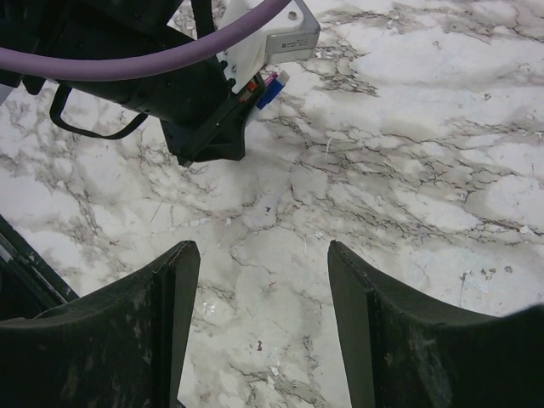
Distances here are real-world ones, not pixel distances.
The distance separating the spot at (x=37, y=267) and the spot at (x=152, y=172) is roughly 20 cm.
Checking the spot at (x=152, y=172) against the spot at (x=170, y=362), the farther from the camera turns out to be the spot at (x=152, y=172).
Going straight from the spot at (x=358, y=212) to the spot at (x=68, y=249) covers 36 cm.
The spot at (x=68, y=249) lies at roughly 42 cm from the camera.
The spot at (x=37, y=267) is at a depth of 43 cm.
